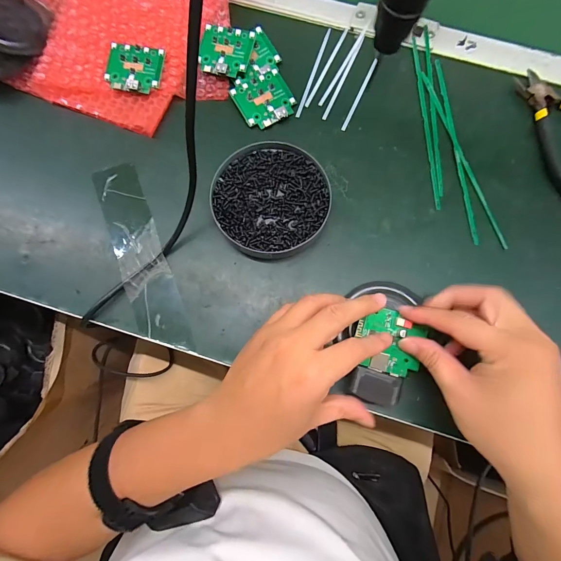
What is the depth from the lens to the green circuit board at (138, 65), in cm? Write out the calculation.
Edges: (106, 64), (161, 73)
Actual size parallel to the image plane ≈ 6.0 cm
Apparent size = √((161 − 106)² + (73 − 64)²) = 56 px
Focal length ≈ 320 px
Depth = focal length × actual size / apparent size = 320 × 6.0 / 56 = 34.3 cm
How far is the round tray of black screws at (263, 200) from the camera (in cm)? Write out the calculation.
Edges: (209, 200), (331, 200)
Actual size parallel to the image plane ≈ 11.9 cm
Apparent size = 331 − 209 = 122 px
Depth = focal length × actual size / apparent size = 320 × 11.9 / 122 = 31.2 cm
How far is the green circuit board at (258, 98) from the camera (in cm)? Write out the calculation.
Edges: (250, 66), (283, 120)
Actual size parallel to the image plane ≈ 6.8 cm
Apparent size = √((283 − 250)² + (120 − 66)²) = 63 px
Depth = focal length × actual size / apparent size = 320 × 6.8 / 63 = 34.5 cm
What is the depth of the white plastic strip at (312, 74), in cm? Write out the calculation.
Edges: (329, 28), (296, 118)
Actual size parallel to the image plane ≈ 10.7 cm
Apparent size = √((329 − 296)² + (118 − 28)²) = 96 px
Depth = focal length × actual size / apparent size = 320 × 10.7 / 96 = 35.7 cm
